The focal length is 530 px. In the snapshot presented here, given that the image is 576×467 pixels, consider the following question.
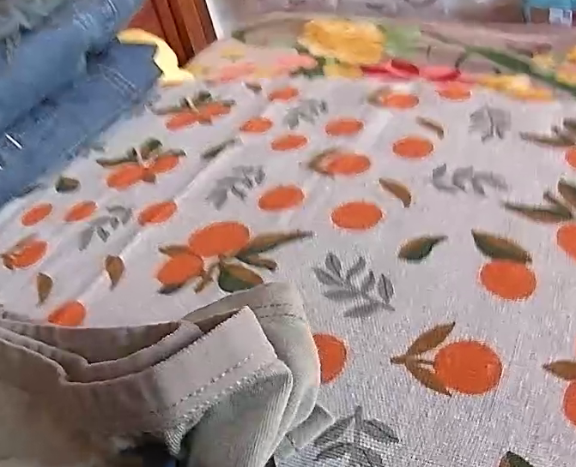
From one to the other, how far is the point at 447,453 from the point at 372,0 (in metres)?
2.06

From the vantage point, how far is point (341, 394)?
0.17m

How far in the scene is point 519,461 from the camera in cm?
13.8

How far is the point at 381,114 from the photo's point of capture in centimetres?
33.2

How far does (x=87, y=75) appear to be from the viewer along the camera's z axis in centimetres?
35.1

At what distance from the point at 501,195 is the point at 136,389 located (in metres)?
0.19

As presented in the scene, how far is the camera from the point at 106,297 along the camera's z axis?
0.764 feet

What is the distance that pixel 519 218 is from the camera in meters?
0.23

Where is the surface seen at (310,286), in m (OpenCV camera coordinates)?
(0.009, 0.021, 0.214)

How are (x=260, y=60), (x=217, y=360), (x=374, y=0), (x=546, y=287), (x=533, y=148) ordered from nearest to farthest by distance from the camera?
(x=217, y=360)
(x=546, y=287)
(x=533, y=148)
(x=260, y=60)
(x=374, y=0)

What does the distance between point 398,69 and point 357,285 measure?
0.92 meters

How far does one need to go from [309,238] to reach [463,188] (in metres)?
0.08

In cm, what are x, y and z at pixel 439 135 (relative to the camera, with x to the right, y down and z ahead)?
(8.5, -5.7, 29.8)

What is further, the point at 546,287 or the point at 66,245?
the point at 66,245

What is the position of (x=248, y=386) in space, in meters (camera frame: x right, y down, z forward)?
(-0.009, 0.034, 0.118)

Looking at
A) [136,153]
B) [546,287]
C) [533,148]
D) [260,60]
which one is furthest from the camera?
[260,60]

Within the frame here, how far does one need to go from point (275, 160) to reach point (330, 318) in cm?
12.8

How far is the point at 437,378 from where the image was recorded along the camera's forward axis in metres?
0.17

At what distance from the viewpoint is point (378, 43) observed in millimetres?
1142

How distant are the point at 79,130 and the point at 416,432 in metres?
0.30

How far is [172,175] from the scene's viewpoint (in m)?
0.31

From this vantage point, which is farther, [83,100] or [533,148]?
[83,100]

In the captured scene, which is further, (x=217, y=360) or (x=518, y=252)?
(x=518, y=252)
